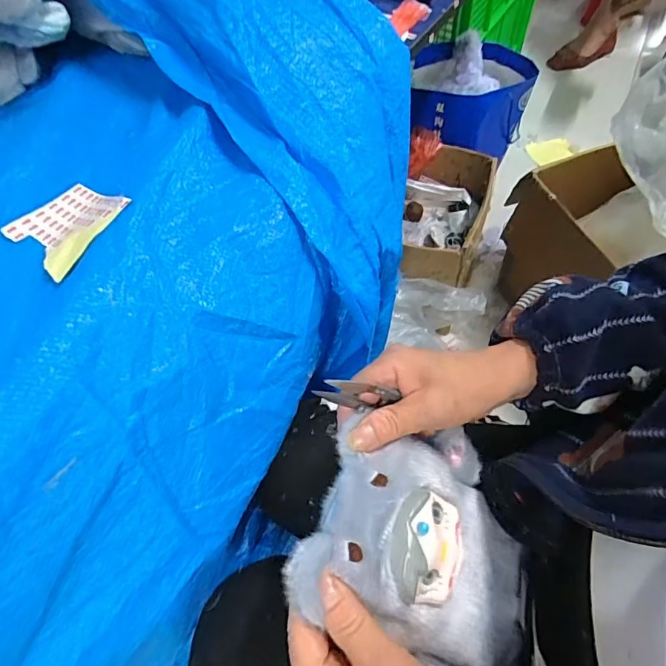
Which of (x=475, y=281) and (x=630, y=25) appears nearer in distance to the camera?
(x=475, y=281)

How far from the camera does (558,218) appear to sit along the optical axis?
2.728ft

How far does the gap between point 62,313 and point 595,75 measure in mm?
1690

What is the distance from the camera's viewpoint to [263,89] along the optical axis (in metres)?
0.415

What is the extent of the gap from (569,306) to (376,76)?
1.010 feet

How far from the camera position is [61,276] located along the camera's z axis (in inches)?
13.26

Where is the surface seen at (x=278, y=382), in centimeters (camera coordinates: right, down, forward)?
(-4.5, 4.2, 39.5)

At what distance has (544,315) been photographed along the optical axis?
1.004ft

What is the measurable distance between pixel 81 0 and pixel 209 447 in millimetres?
453

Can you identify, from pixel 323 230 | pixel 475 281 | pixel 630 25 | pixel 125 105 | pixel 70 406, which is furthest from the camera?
pixel 630 25

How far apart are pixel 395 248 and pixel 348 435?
25.7 cm

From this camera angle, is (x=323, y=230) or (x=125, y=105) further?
(x=125, y=105)

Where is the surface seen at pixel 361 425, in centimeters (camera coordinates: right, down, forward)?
(1.8, 5.7, 28.8)

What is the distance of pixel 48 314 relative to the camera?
0.305 m

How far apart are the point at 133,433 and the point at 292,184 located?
9.02 inches

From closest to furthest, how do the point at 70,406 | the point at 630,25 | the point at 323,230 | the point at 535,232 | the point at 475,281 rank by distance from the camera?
the point at 70,406 → the point at 323,230 → the point at 535,232 → the point at 475,281 → the point at 630,25

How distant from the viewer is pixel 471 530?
31.5 centimetres

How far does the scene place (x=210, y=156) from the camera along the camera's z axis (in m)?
0.414

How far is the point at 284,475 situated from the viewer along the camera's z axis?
418 mm

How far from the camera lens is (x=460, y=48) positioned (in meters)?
0.942

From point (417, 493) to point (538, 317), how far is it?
140 millimetres

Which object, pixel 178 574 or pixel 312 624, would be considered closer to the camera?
pixel 312 624

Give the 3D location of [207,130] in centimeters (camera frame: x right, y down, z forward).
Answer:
(-11.1, -18.0, 42.1)
